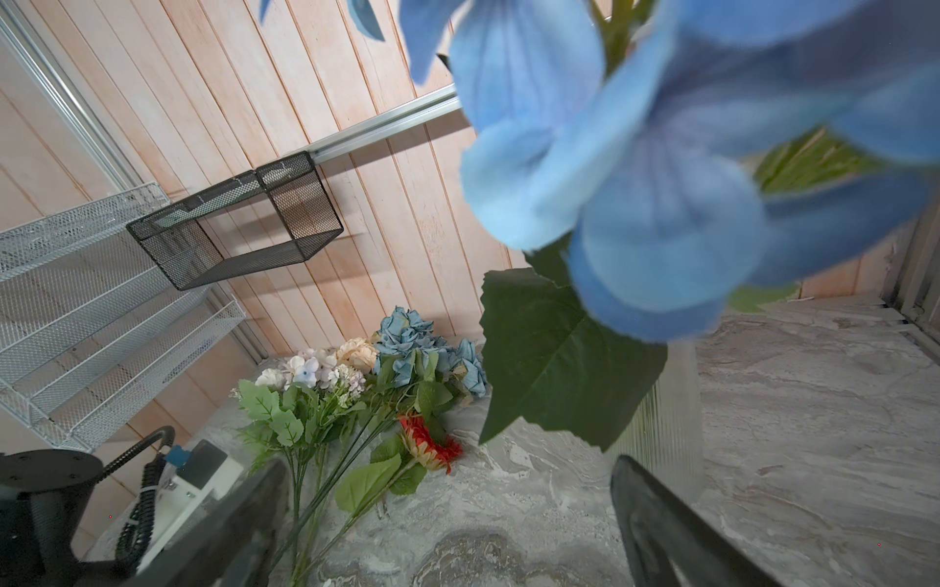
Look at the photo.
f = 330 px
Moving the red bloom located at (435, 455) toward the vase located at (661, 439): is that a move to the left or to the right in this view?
right
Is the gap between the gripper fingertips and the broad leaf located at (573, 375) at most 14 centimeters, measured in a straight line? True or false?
true
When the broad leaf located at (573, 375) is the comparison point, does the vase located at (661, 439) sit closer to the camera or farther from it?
farther
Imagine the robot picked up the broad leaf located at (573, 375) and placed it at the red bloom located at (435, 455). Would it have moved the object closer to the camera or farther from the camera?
farther
